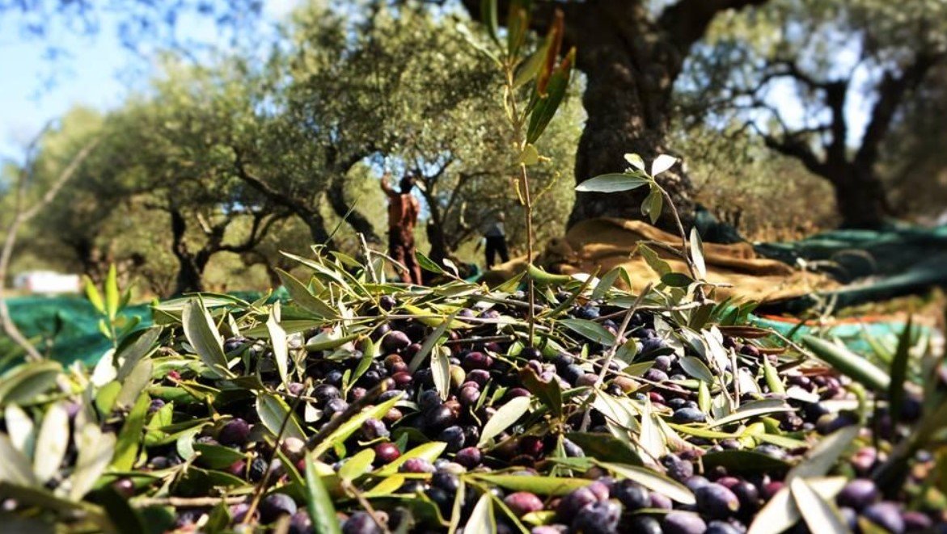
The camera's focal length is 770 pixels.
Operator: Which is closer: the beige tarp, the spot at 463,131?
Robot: the spot at 463,131
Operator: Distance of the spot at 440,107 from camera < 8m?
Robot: yep
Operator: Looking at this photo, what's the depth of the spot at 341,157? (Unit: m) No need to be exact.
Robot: 3.7m
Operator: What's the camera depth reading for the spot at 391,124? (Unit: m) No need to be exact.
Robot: 3.5m
